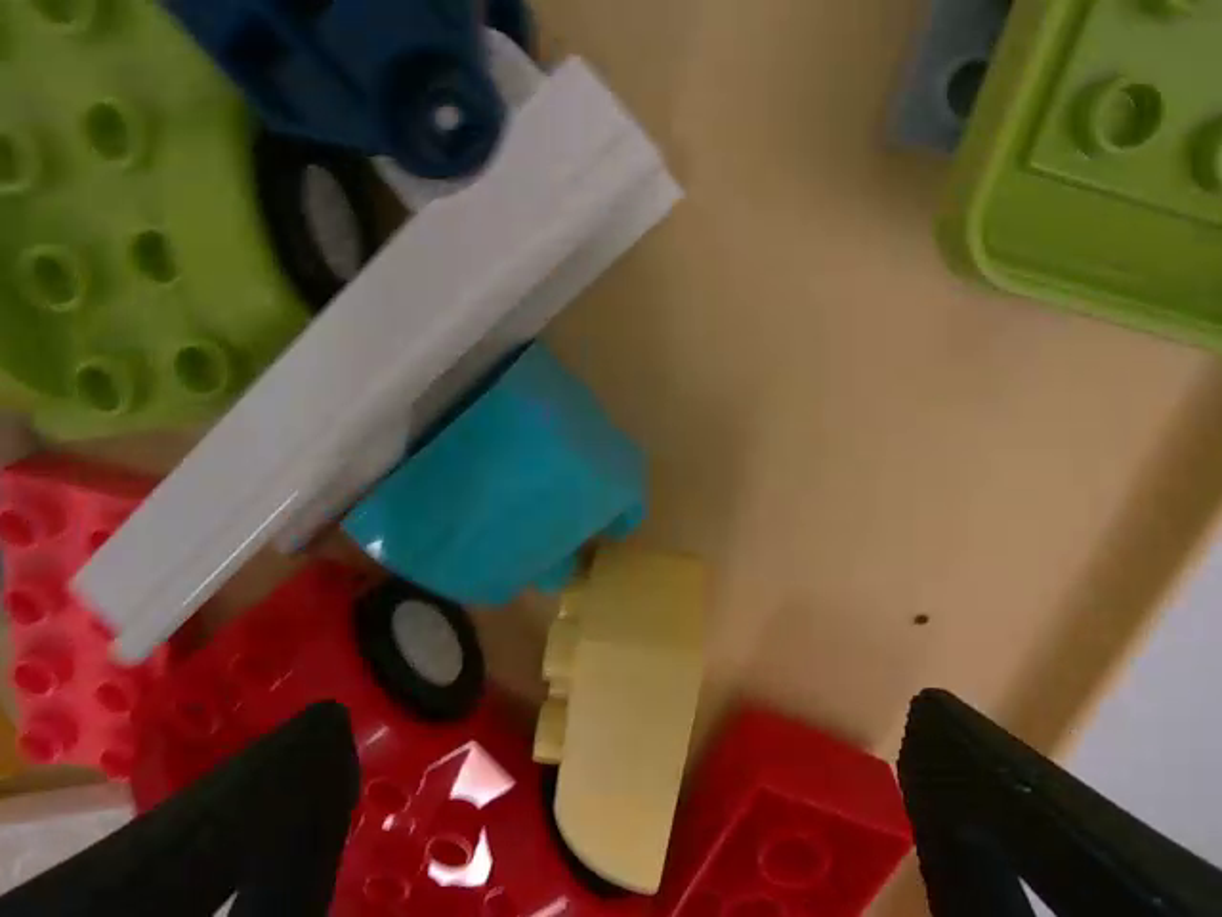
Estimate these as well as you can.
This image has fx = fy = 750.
What's the actual width across the pale yellow brick? Use a full sentence.
Side to side, the width of the pale yellow brick is about 0.024 m.
So how long's the pale yellow brick? Use a full sentence.
Judging from the image, the pale yellow brick is about 0.052 m long.
How far is the teal block @ x=501, y=480 located from the pale yellow brick @ x=640, y=709? Use a full sentence.
Measured point to point, the teal block and the pale yellow brick are 0.039 m apart.
